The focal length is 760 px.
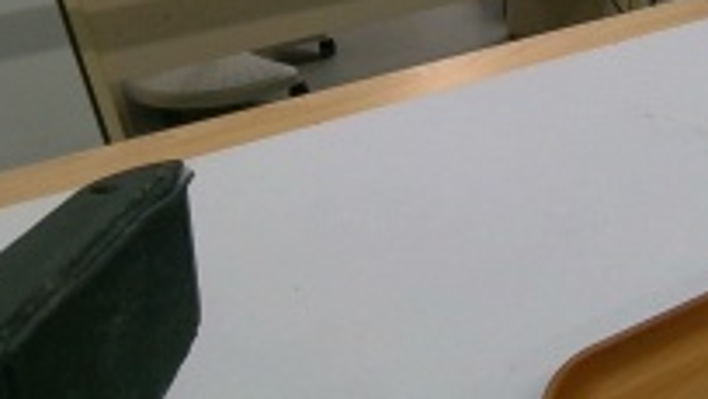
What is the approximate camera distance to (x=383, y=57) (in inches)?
85.02

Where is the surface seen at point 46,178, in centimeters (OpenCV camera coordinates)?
(-17.3, -1.3, 45.1)

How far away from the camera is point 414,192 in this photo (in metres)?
0.345

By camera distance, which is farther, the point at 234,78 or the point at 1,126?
the point at 234,78

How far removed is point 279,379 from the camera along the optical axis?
25.7 cm

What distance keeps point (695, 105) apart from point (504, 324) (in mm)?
196

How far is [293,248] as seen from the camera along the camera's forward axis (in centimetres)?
32.2

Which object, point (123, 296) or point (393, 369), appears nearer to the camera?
point (123, 296)

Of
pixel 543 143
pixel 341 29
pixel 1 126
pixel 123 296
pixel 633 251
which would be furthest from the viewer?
pixel 341 29

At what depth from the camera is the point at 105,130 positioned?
1.412 metres

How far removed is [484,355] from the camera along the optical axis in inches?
9.79

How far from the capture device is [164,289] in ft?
0.292

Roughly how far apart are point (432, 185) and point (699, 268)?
0.127 metres

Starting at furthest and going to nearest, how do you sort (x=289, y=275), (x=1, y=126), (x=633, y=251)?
(x=1, y=126), (x=289, y=275), (x=633, y=251)

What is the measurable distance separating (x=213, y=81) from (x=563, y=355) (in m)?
1.737

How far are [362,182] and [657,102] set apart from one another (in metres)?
0.165

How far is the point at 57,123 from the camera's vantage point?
1.370 metres

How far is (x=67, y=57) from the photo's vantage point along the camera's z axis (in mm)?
1324

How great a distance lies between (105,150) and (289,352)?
0.850ft

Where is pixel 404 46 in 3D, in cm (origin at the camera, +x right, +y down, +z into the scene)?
(15.3, -45.4, 221.2)

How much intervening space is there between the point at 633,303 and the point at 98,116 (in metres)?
1.281

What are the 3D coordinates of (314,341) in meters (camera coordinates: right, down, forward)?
(-0.013, 0.049, 0.269)

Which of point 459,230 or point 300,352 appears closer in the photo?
point 300,352
